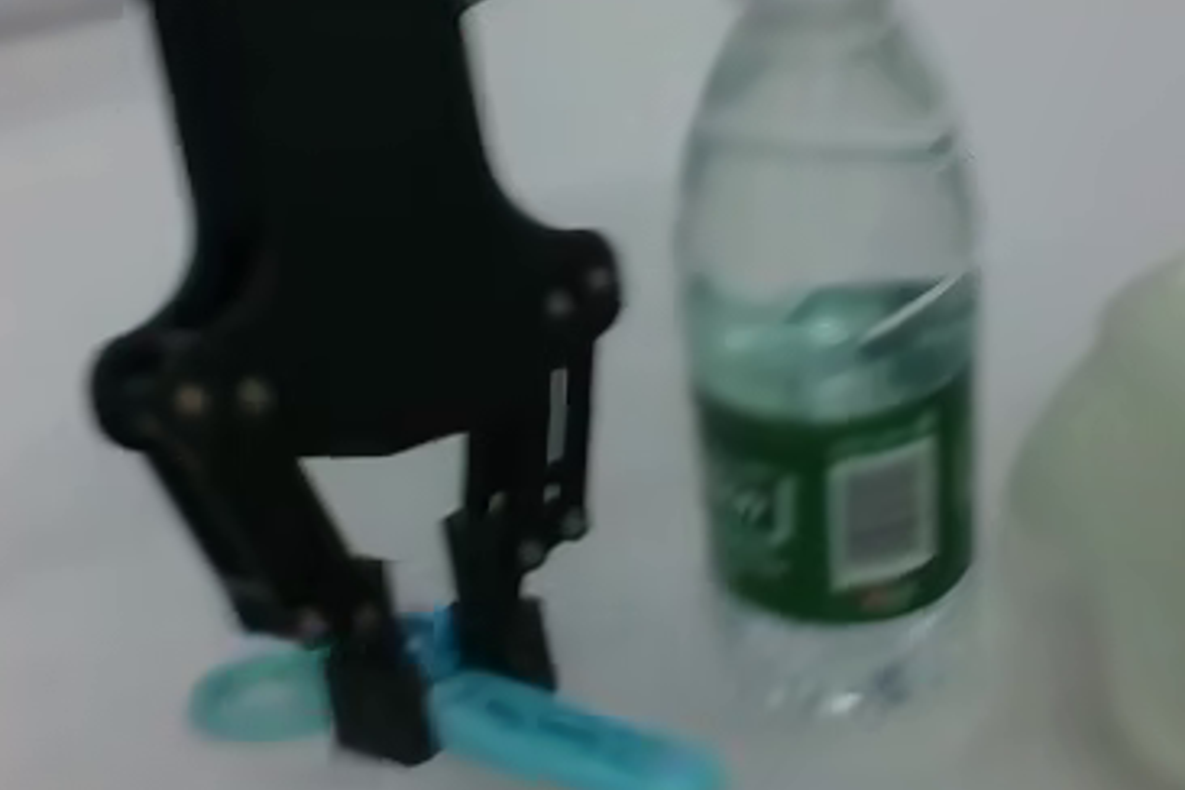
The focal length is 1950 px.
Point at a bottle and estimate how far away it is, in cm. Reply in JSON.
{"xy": [823, 221], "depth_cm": 35.9}
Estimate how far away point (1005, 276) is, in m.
0.559
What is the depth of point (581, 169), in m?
0.637
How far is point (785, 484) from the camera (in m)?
0.386
